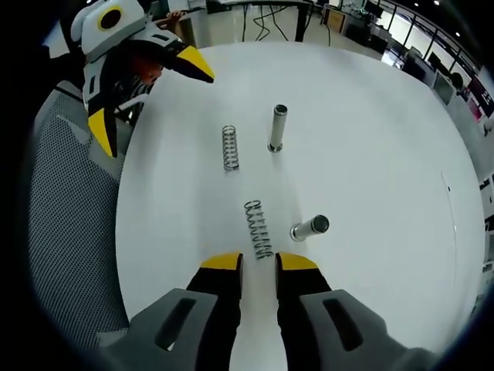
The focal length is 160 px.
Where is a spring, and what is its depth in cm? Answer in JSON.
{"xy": [258, 228], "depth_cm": 14.4}
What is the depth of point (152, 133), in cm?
19.8
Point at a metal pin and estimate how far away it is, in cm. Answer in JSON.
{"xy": [275, 144], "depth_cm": 17.1}
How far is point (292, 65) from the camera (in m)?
0.26
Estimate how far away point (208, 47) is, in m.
0.32
